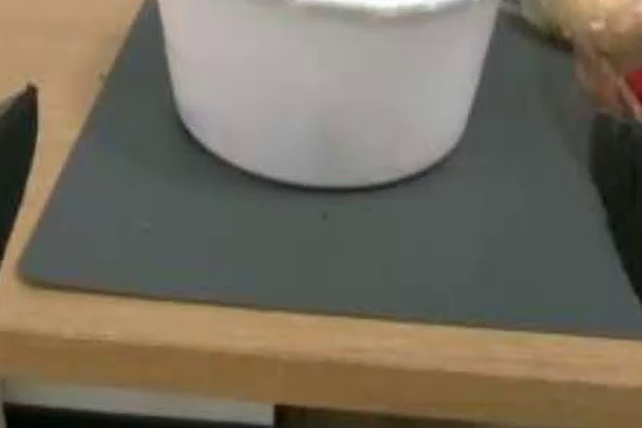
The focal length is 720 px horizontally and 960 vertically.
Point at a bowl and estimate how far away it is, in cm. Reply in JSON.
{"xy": [329, 15], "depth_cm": 33.7}
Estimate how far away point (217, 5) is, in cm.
35.9
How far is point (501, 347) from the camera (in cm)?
31.6
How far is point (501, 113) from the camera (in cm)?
45.9
